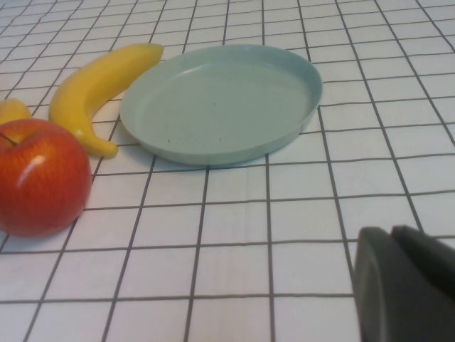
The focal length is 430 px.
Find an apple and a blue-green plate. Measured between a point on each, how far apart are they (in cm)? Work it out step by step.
Apple: pixel (45, 165), depth ~ 28.4 cm
Blue-green plate: pixel (228, 103), depth ~ 40.9 cm
Gap across the image ~ 13.6 cm
Depth gap = 40.9 - 28.4 = 12.5 cm
Straight-line distance = sqrt(gap across the image**2 + depth gap**2) = sqrt(13.6**2 + 12.5**2) = 18.5 cm
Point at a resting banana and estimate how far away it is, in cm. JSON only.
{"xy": [104, 78], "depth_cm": 42.7}
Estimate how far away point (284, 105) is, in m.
0.394
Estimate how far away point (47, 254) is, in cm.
30.2
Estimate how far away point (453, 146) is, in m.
0.331
